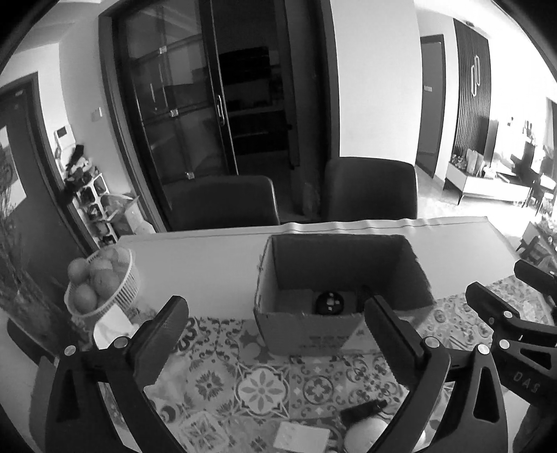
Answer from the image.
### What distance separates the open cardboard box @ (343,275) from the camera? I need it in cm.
38.7 cm

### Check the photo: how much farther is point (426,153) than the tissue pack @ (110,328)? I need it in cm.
245.0 cm

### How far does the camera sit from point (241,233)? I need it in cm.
60.9 cm

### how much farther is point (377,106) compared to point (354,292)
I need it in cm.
63.5 cm

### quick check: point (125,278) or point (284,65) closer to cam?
point (125,278)

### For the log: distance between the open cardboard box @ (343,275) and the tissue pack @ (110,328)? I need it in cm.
43.5 cm

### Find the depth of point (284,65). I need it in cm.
110.3 cm

